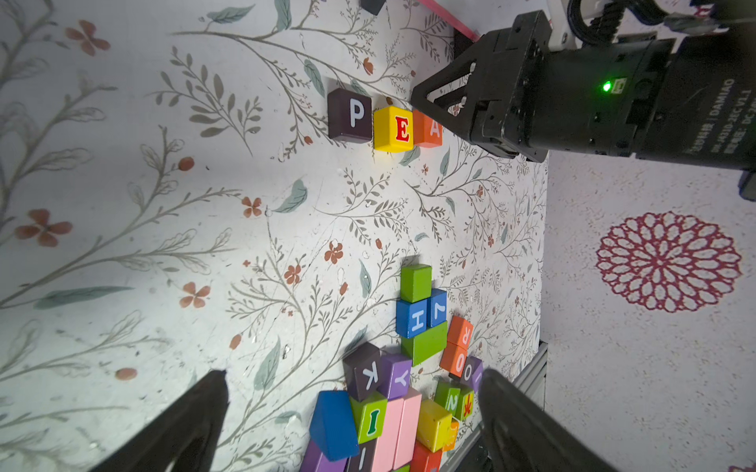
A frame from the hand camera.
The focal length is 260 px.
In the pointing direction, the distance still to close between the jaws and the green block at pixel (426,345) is 128 mm.
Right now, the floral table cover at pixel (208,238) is 112 mm from the gripper tips.
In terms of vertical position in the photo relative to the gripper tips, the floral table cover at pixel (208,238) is further up.
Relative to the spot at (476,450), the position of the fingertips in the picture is higher.
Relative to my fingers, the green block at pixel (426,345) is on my right.
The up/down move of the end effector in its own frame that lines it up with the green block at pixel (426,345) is 126 mm down.
